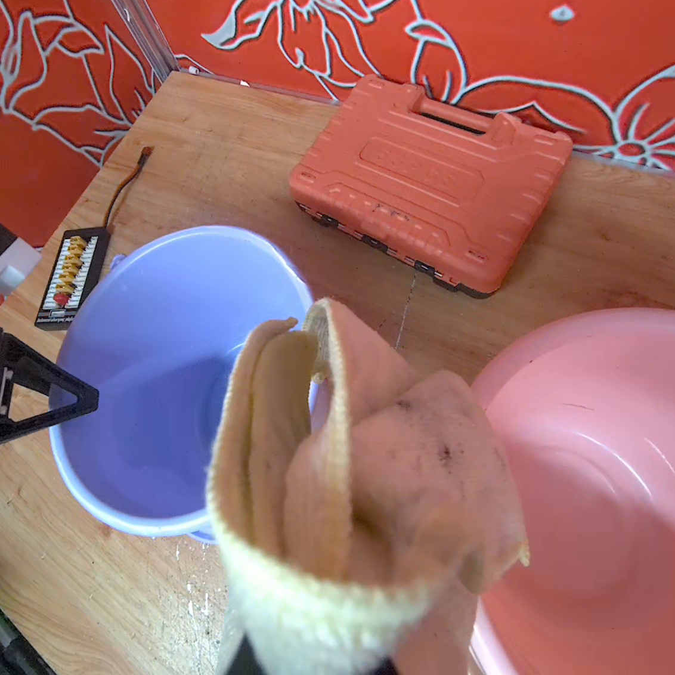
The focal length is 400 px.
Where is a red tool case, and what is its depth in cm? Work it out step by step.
Location: (429, 179)
Edge pixels: (331, 121), (532, 224)
Size in the image = sqrt((532 - 331)^2 + (224 - 121)^2) = 226 px
Real size: about 26.6 cm
Depth = focal length * real size / size in the image = 400 * 26.6 / 226 = 47.1 cm
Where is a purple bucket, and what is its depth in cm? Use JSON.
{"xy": [163, 325], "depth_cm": 38.5}
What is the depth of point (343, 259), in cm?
49.8
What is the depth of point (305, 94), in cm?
64.9
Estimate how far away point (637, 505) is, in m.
0.328
